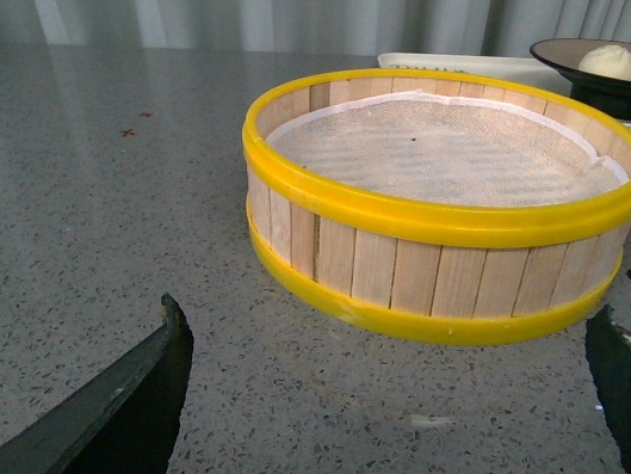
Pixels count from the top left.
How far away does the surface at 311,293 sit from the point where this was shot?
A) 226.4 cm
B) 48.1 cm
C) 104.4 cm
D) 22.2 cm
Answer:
D
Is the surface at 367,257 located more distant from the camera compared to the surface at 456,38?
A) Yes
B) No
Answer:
B
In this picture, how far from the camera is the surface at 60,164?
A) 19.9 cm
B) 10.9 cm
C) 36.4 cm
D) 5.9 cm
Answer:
C
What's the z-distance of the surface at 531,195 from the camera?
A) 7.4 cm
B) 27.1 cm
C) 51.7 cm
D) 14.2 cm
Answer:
B
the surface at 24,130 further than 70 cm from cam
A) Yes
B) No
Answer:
B
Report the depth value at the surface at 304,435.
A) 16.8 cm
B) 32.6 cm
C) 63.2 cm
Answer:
A
